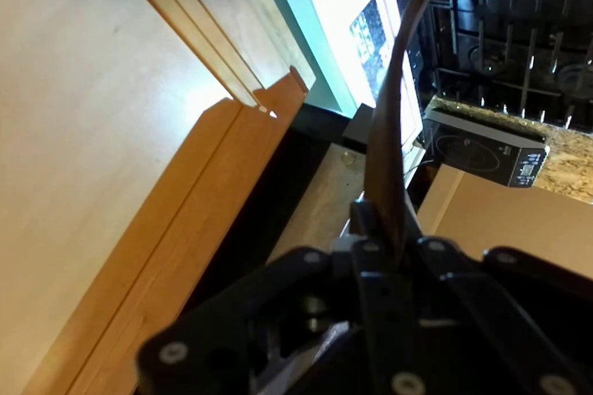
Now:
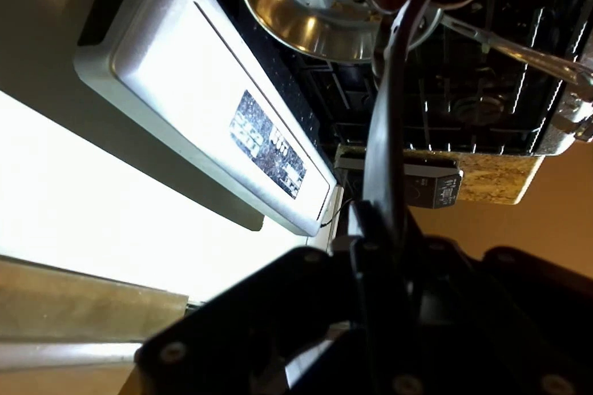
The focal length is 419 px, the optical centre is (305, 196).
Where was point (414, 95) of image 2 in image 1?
[522, 47]
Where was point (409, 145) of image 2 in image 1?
[502, 107]
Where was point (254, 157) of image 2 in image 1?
[362, 62]
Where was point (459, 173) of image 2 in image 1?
[546, 149]
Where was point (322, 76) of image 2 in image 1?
[439, 17]
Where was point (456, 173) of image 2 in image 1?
[542, 148]
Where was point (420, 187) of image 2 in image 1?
[501, 156]
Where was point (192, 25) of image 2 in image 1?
out of view
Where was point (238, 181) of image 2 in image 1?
[344, 78]
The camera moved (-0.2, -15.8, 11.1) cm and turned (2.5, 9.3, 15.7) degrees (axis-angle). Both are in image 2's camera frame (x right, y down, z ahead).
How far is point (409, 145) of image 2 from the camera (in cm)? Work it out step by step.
Match in image 1: (502, 107)
Lens distortion: small
With the camera's turn undone = (502, 107) rotated by (-2.5, -9.3, -15.7) degrees = (397, 92)
Shift in y = 92 - 145 = -53 px
Pixels from centre = 92 - 196 = -104 px
Depth = (focal length * move down - pixels from centre * move ahead) / shift = (419 * (-15.8) - (-104) * 11.1) / (-53) = (-6620.2 - (-1154.4)) / (-53) = -5465.8 / (-53) = 103.1 cm
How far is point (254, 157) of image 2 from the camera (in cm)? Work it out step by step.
Match in image 1: (362, 62)
Lens distortion: small
With the camera's turn undone = (362, 62) rotated by (-2.5, -9.3, -15.7) degrees = (259, 81)
Shift in y = 81 - 157 = -76 px
Pixels from centre = 81 - 196 = -115 px
Depth = (focal length * move down - pixels from centre * move ahead) / shift = (419 * (-15.8) - (-115) * 11.1) / (-76) = (-6620.2 - (-1276.5)) / (-76) = -5343.7 / (-76) = 70.3 cm
